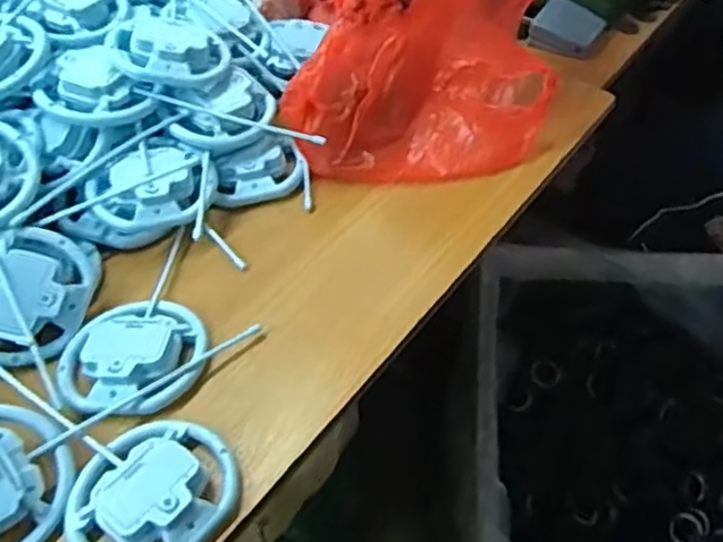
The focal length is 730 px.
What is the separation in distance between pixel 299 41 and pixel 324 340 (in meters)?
0.363

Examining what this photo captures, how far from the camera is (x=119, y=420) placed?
581 millimetres

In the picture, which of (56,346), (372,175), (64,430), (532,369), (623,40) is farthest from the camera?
(532,369)

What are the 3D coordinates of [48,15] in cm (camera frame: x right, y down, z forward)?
(-28.4, -24.0, 72.9)

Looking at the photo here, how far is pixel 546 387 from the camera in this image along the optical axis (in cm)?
107.1

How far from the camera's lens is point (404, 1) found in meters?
0.681

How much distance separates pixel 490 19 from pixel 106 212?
40.8 cm

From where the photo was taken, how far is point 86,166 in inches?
27.19

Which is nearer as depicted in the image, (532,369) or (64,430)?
(64,430)

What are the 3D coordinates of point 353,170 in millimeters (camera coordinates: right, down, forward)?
(-5, -99, 719)

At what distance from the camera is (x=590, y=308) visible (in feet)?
3.631

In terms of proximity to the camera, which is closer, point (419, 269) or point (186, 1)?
point (419, 269)

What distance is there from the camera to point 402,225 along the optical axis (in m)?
0.681

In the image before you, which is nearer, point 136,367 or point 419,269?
point 136,367

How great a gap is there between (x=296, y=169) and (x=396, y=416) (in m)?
0.580

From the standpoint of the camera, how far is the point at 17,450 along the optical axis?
0.547 metres

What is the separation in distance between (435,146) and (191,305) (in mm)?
268

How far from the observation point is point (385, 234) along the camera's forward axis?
0.677 meters

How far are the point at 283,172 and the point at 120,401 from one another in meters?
0.259

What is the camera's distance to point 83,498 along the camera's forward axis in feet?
1.784

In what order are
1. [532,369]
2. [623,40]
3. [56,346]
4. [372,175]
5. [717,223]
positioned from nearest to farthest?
[56,346]
[372,175]
[623,40]
[532,369]
[717,223]

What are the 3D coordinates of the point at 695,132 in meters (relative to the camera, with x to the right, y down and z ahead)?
(0.533, -0.222, 1.090)

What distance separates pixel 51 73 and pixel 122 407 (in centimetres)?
31.0
